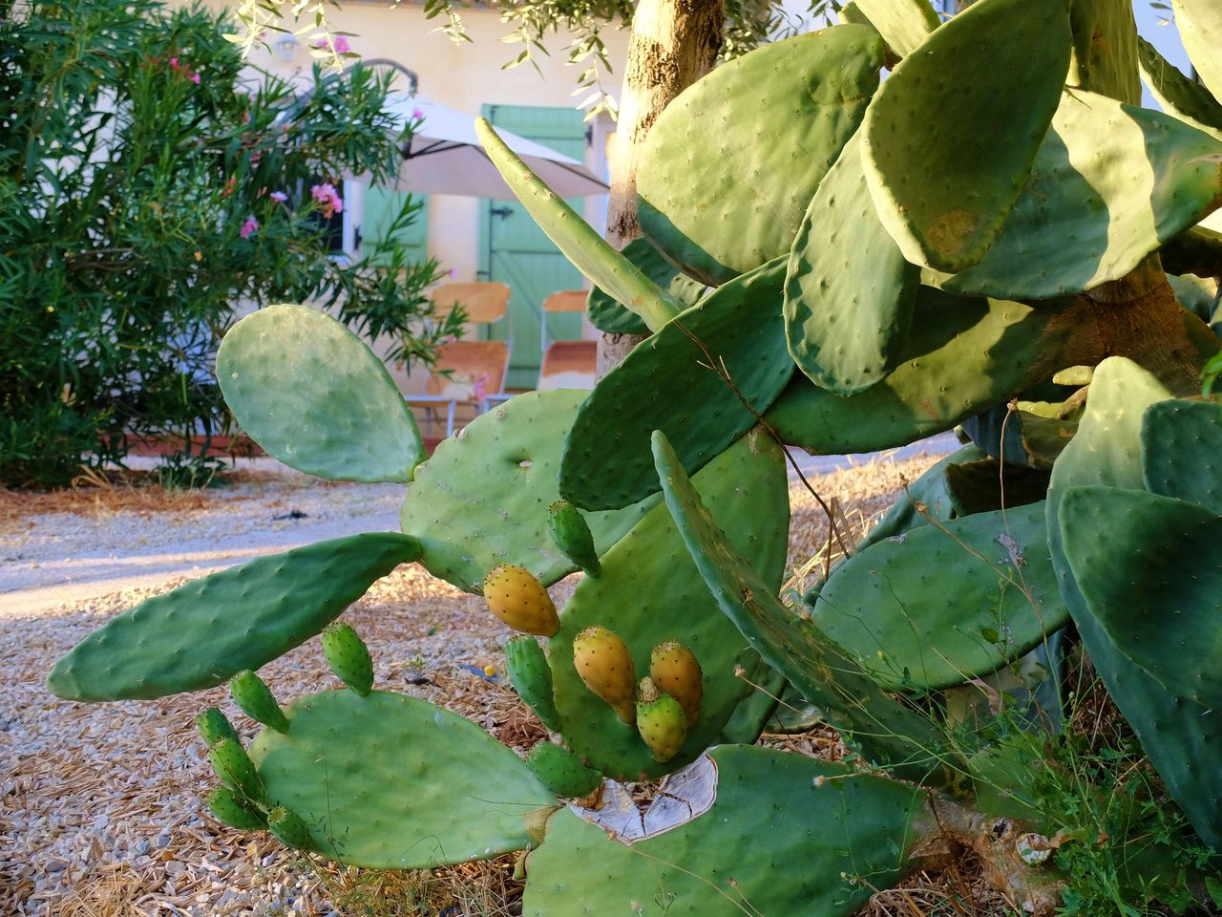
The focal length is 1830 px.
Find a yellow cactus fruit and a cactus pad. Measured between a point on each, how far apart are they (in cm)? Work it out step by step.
Yellow cactus fruit: pixel (606, 669), depth ≈ 139.4 cm
Cactus pad: pixel (226, 620), depth ≈ 151.6 cm
Offset across the image ≈ 31.6 cm
Depth offset = 151.6 - 139.4 = 12.2 cm
Distance = √(offset across the image² + depth offset²) = √(31.6² + 12.2²) = 33.9 cm
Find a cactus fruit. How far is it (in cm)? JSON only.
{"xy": [532, 677], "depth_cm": 140.4}
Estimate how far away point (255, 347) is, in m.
1.755
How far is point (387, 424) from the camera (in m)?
1.703
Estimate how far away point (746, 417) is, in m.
1.479
